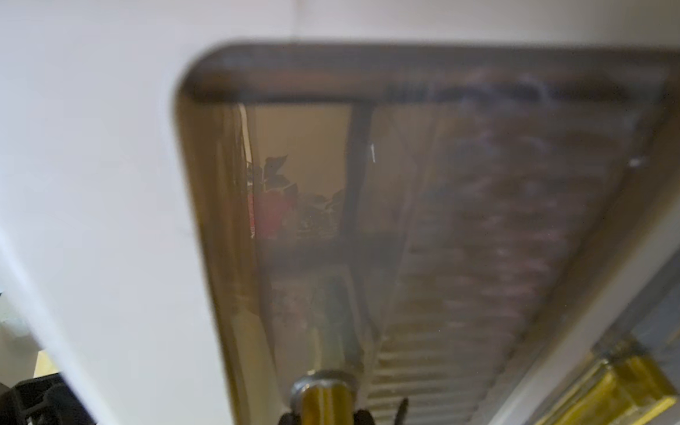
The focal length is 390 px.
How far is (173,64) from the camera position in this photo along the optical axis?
4.2 centimetres

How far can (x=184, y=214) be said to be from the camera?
5.2 cm

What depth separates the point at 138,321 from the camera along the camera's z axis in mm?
62

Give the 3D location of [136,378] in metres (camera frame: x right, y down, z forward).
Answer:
(-0.038, 0.029, 0.072)

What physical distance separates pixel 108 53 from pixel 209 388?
0.064m

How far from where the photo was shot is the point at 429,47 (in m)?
0.048

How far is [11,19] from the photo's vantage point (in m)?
0.037

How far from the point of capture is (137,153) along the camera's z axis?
45 millimetres

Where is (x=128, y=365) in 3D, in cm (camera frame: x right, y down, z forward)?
(-3.8, 2.6, 6.9)

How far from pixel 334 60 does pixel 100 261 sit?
0.133ft

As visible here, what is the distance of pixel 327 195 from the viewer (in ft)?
0.202

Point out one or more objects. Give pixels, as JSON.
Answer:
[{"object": "top smoky translucent drawer", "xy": [501, 219]}]

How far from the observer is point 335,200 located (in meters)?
0.063
